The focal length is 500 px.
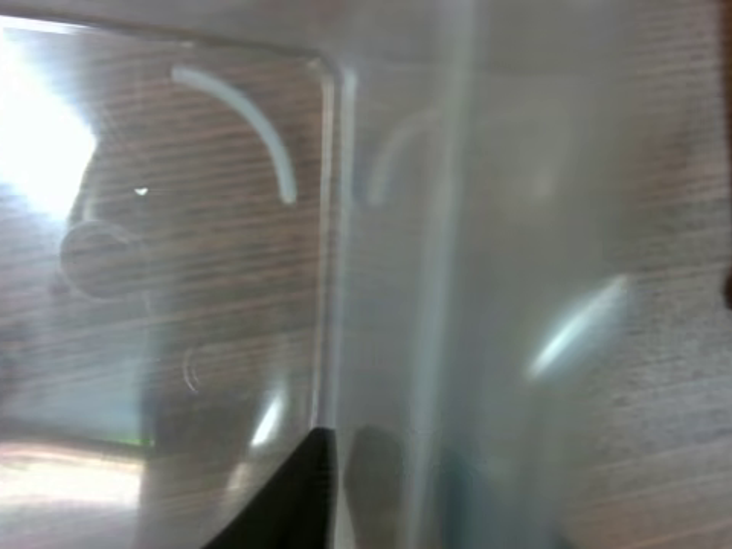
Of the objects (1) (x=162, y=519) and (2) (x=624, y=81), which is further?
(1) (x=162, y=519)

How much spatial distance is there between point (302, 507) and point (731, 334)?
0.149m

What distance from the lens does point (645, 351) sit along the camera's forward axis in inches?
5.82

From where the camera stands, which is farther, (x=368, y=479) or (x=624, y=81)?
(x=368, y=479)

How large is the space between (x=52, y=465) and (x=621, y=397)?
0.555 ft

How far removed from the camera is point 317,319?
0.138 metres

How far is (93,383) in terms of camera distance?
138 millimetres

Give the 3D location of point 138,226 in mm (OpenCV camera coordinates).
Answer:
(-58, -12, 129)

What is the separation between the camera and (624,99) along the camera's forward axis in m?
0.129

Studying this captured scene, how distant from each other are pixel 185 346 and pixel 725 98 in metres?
0.164

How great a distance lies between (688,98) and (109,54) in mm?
150

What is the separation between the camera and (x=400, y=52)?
12.3 centimetres

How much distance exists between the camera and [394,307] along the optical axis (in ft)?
0.455

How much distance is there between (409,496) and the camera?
0.505ft

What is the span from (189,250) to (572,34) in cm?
11.4

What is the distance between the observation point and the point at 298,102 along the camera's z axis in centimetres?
12.4

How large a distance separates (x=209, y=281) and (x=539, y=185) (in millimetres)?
93

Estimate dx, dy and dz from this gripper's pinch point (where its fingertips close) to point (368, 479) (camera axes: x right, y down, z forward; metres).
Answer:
(-0.004, 0.029, 0.056)

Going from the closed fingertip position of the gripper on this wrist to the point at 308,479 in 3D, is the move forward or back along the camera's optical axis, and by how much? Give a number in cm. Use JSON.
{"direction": "back", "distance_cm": 2.3}

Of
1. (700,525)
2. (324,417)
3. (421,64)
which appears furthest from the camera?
(700,525)

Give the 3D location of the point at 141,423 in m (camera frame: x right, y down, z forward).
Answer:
(-0.063, 0.042, 0.142)

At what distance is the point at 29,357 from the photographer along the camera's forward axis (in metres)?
0.135

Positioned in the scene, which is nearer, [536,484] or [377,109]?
[377,109]

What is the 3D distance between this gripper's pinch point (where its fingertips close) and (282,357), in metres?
0.054

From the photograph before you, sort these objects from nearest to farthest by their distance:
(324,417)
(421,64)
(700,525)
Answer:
(421,64)
(324,417)
(700,525)

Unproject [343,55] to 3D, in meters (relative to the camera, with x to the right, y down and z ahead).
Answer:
(-0.005, -0.054, 0.123)

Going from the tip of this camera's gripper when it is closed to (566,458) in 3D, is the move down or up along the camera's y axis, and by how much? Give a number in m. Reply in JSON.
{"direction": "down", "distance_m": 0.025}
